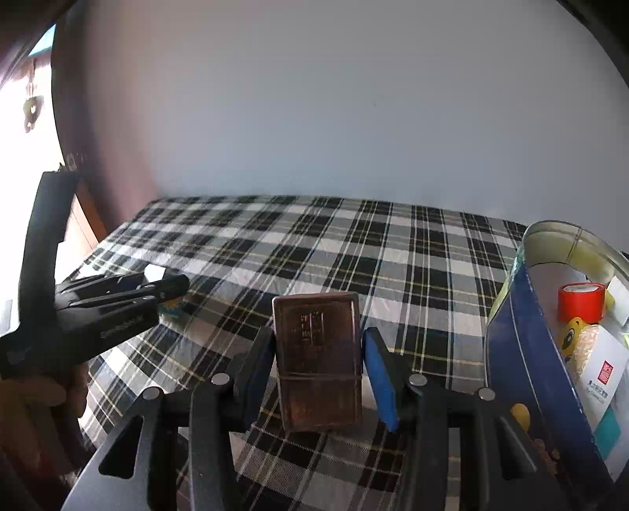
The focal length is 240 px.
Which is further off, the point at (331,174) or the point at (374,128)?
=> The point at (331,174) is the farther one.
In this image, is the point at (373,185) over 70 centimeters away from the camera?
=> no
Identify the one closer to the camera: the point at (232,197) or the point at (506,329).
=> Should be the point at (506,329).
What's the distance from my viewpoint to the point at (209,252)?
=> The depth is 26.6 centimeters.
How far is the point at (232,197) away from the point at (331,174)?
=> Approximately 18.2 centimeters.
